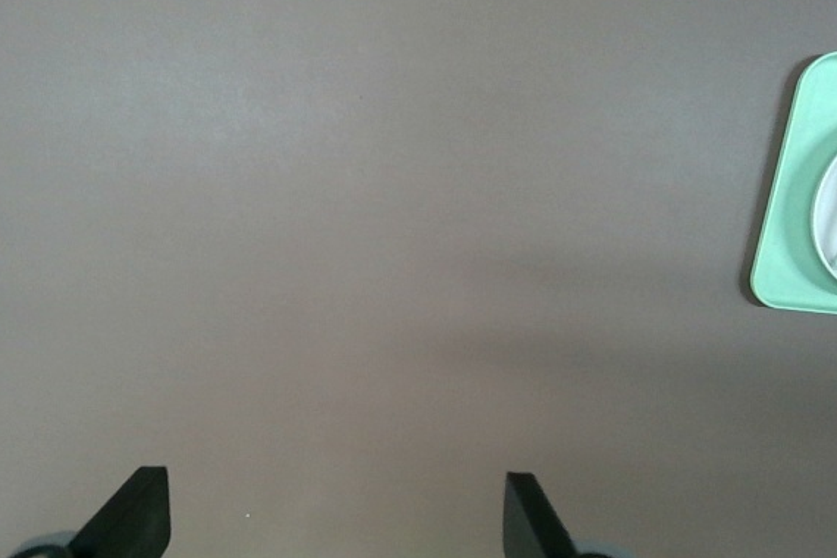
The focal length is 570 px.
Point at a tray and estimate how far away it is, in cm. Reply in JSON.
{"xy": [790, 279], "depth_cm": 61.8}
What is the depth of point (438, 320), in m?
0.644
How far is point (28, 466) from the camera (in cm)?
69.5
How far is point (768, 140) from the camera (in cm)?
59.6
